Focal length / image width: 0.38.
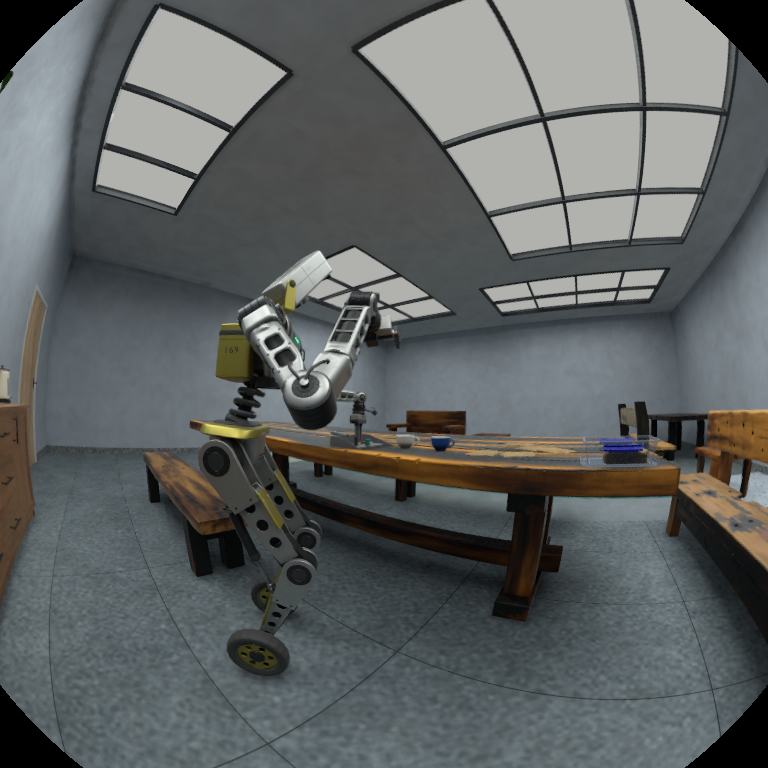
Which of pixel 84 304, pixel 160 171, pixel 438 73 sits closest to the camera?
pixel 438 73

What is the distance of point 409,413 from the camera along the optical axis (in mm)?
5778

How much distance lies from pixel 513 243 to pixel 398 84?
2866 millimetres

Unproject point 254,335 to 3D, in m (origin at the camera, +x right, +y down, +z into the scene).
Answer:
(-0.272, -0.102, 0.572)

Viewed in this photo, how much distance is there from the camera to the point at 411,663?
0.703 metres

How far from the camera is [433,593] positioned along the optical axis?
3.880ft

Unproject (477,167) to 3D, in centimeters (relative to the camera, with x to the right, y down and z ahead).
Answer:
(93.7, -216.9, 228.7)

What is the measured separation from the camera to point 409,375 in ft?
29.524

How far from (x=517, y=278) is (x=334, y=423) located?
18.184 feet

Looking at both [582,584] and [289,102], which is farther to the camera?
[289,102]

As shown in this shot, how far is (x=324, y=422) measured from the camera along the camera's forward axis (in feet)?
1.638

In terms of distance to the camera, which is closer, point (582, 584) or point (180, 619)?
point (180, 619)

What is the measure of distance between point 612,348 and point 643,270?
108.50 inches

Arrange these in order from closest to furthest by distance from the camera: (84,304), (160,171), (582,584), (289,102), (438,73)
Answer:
(582,584), (438,73), (289,102), (160,171), (84,304)

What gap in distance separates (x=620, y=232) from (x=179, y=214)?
5.797m

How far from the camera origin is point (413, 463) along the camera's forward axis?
3.435 feet

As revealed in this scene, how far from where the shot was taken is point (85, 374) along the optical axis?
2.952 meters

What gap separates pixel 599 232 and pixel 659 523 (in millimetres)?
3607

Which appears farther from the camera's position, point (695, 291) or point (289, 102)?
point (695, 291)

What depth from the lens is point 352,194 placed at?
2718 mm

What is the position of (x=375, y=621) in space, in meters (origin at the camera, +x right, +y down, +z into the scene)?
(-0.036, 1.010, 0.966)

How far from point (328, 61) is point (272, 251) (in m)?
3.050

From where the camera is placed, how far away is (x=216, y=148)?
5.828 feet
